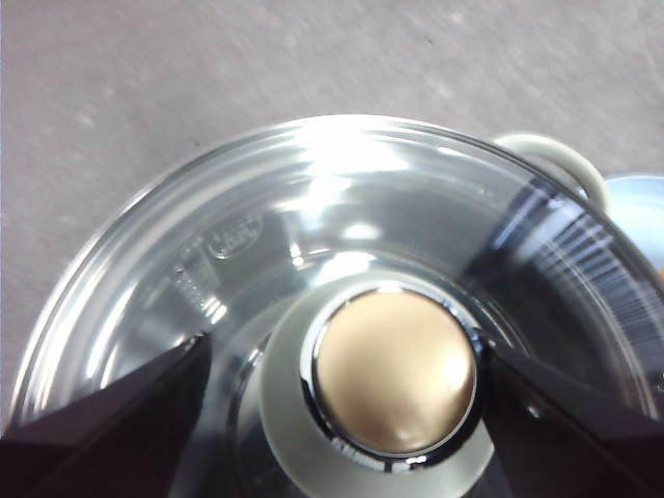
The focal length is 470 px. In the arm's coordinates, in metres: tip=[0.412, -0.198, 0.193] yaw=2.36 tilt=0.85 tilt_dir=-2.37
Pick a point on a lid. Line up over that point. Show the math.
Lid: at (310, 196)
Where the gripper would land: (339, 344)
Gap right in the image: about -0.012 m
Gap up in the image: about 0.085 m
Image right, in the arm's axes = (cos(yaw), sin(yaw)) = (cos(2.36), sin(2.36)) = (-0.710, 0.704)
Image up, in the arm's axes = (-sin(yaw), cos(yaw)) = (-0.704, -0.710)
Move = gap right * image right + gap up * image up = -0.012 * (-0.710, 0.704) + 0.085 * (-0.704, -0.710) = (-0.051, -0.069) m
New position = tip + move = (0.412, -0.198) + (-0.051, -0.069) = (0.361, -0.267) m
Length of the move = sqrt((-0.051)^2 + (-0.069)^2) = 0.086 m
Lined up already (within 0.02 m)? 0.086 >= 0.02, so no
